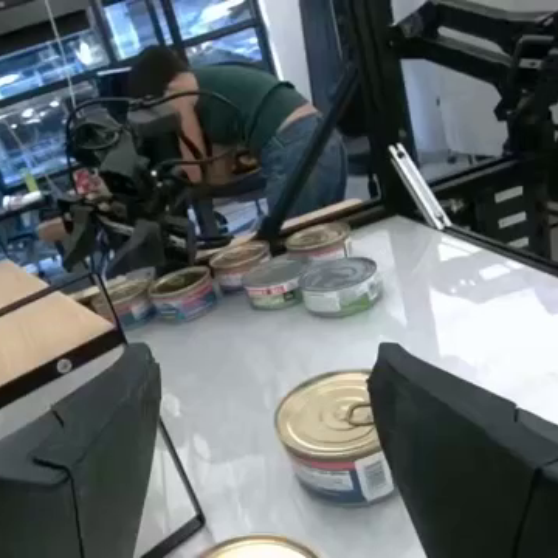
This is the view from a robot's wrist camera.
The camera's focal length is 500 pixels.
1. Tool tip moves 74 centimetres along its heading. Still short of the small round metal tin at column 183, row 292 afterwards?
no
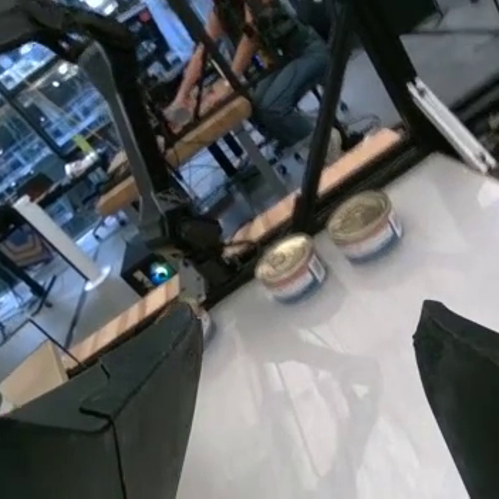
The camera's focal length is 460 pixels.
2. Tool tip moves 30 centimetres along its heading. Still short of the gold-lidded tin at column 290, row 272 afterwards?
yes
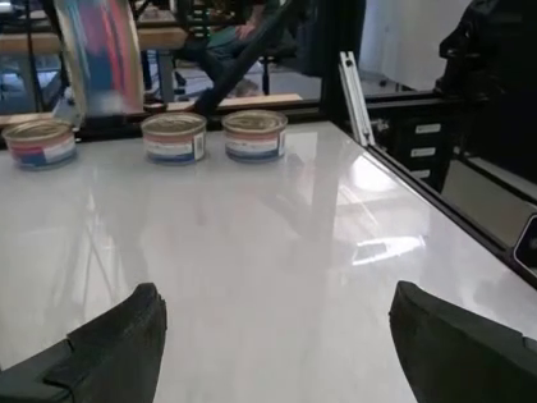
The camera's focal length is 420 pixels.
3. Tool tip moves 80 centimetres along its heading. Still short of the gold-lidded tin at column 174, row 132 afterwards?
no
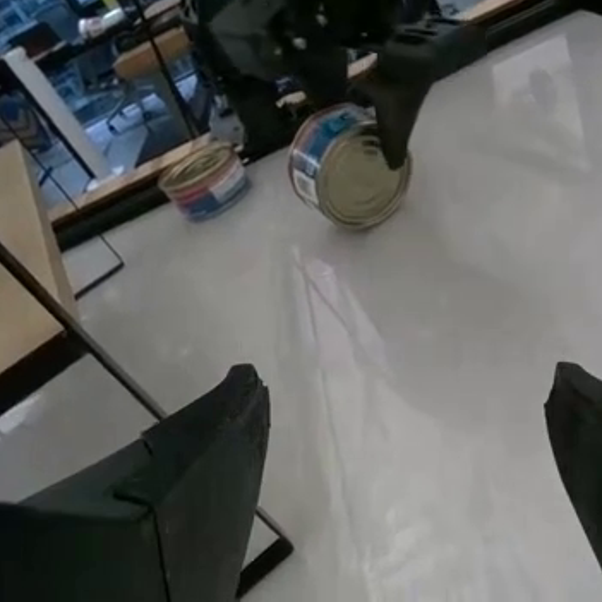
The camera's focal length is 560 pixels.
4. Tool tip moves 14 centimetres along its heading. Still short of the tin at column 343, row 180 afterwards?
yes
